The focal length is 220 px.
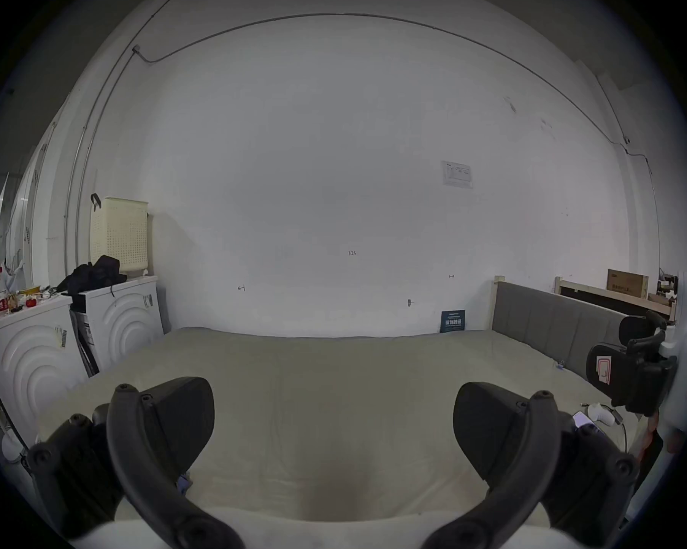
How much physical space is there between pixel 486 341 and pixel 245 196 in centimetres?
156.4

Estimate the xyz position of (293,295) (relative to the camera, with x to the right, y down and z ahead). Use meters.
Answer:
(-0.277, 0.116, 1.177)

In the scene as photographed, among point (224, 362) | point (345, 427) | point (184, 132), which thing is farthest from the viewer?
point (184, 132)

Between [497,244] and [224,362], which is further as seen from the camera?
[497,244]

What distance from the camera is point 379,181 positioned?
1.13 m

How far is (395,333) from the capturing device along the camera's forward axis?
48.25 inches

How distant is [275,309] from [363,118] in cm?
125.3

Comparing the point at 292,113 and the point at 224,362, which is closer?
the point at 224,362

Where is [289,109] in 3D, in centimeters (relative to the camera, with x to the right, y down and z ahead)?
(-31.7, -101.2, 104.7)

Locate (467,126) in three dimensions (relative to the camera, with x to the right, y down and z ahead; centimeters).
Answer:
(86.0, -102.5, 110.6)

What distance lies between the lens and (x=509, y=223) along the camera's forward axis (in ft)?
3.91

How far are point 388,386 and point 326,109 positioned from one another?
4.809 ft

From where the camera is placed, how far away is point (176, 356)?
2.419 ft

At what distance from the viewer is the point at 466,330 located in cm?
116.5

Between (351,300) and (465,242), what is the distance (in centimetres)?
78.5

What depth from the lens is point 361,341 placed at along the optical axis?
1.10m

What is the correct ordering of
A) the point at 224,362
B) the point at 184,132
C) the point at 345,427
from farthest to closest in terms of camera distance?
the point at 184,132, the point at 224,362, the point at 345,427

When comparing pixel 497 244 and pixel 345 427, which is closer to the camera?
pixel 345 427

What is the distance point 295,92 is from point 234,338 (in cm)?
153.9

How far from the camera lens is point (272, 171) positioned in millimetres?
1098

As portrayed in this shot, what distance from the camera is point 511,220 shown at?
118.9 cm

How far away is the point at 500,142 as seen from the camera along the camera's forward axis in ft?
3.68

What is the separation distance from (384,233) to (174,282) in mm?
1370
